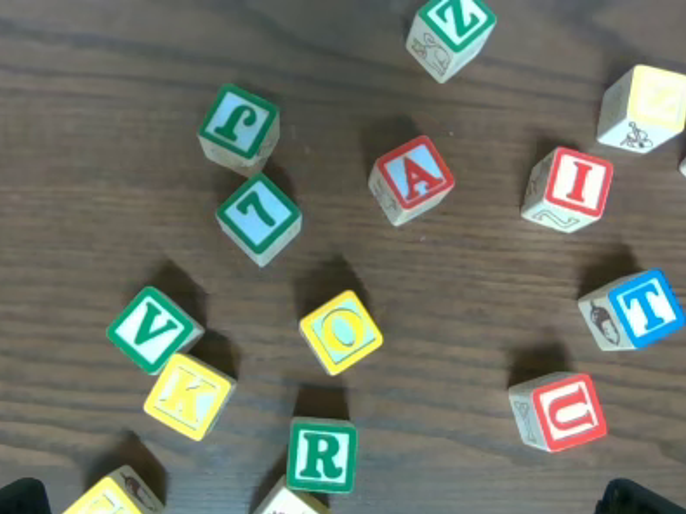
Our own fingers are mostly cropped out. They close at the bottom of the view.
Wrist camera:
gripper pushed 8 centimeters where it points... still short of the yellow cube @ column 339, row 329? Write 1 for yes and 0 for no.
1
Question for the scene: gripper goes 40 centimeters ahead in its facing direction — is the red-framed cube @ column 412, row 181 still beyond it? Write 1 for yes and 0 for no.
0
My fingers vs the yellow cube @ column 339, row 329: how far apart, left to right? Report lengths in centimetres. Roughly is fine.
1 centimeter right.
need to line up on the red-framed cube @ column 412, row 181, how much each way
Report lengths in centimetres. Roughly is fine.
4 centimeters right and 1 centimeter up.
